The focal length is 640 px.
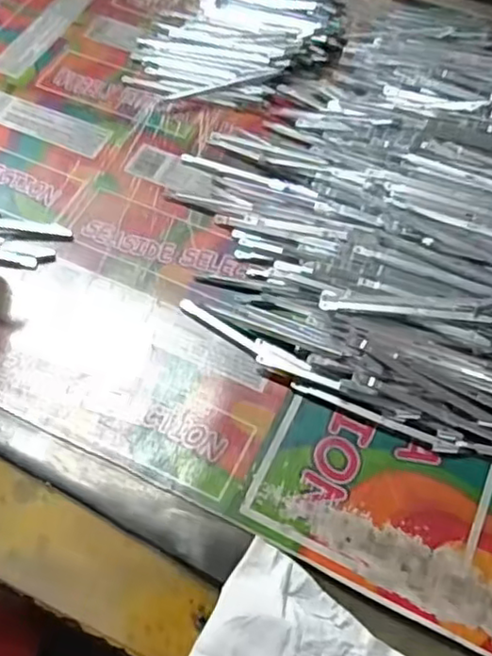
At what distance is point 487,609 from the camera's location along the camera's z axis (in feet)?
1.011

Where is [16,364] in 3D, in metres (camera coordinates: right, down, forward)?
(-0.134, 0.021, 0.358)

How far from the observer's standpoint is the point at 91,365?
363 mm

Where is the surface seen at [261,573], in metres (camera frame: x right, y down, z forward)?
(0.006, 0.116, 0.299)

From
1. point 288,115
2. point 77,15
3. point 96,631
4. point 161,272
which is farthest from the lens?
point 77,15

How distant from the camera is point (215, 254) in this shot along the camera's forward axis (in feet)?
1.350

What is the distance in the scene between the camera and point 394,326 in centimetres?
36.6

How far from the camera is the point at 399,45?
0.501 metres

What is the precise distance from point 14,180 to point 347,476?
29.4cm

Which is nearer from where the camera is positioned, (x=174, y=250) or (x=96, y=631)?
(x=96, y=631)

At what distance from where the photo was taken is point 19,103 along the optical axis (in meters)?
0.473

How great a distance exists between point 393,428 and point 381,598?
0.089m

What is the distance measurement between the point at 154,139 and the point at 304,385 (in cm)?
21.9

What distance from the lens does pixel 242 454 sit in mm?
340

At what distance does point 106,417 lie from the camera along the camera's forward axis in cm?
34.3

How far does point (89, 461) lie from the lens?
32.6 cm

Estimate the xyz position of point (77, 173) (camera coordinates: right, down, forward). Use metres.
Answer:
(-0.118, -0.106, 0.441)

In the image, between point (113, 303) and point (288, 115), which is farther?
point (288, 115)

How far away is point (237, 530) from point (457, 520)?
0.110 meters

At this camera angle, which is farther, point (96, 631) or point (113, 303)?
point (113, 303)

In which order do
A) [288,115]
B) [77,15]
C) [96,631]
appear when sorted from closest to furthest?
[96,631] → [288,115] → [77,15]

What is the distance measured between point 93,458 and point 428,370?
0.604ft

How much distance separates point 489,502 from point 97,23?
46.2 cm
